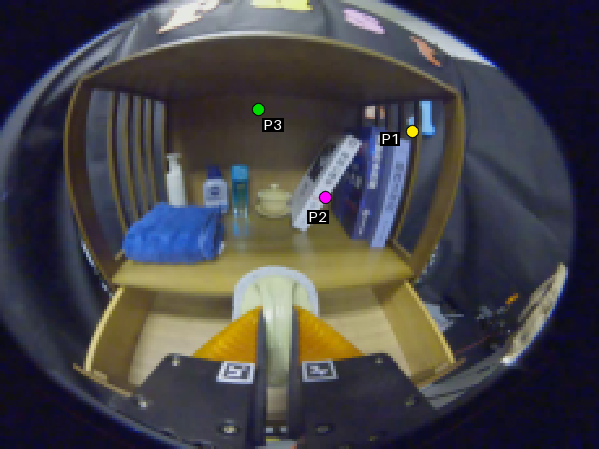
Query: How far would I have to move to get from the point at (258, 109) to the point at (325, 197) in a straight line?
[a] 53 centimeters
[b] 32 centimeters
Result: [b]
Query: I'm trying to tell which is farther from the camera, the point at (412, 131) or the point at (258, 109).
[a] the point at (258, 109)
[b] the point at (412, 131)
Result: [a]
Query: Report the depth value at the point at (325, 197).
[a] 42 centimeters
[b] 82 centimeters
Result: [a]
